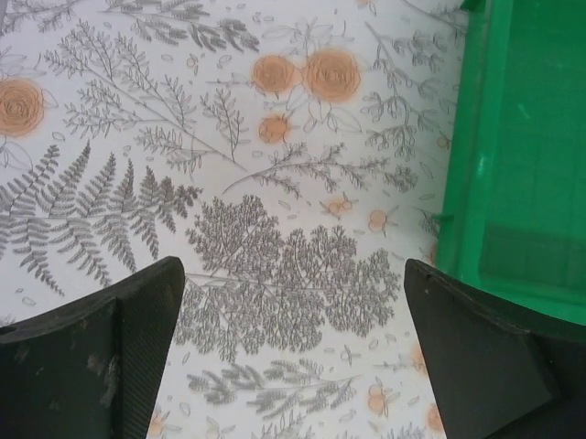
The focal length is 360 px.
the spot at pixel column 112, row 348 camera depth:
0.087m.
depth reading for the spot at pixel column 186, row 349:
0.231m.
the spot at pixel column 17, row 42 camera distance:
0.242m.
